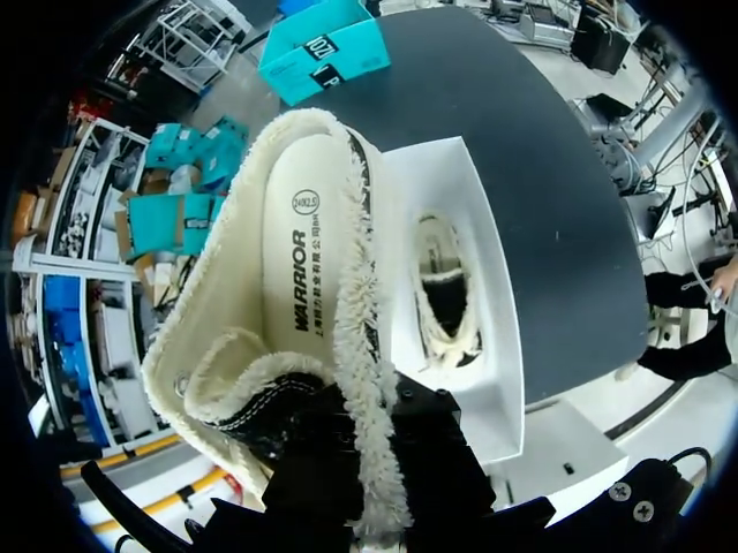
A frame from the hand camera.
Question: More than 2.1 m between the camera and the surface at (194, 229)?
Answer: no

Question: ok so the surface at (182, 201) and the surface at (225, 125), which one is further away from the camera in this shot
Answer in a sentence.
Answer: I think the surface at (225, 125).

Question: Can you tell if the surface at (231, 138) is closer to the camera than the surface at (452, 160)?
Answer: no

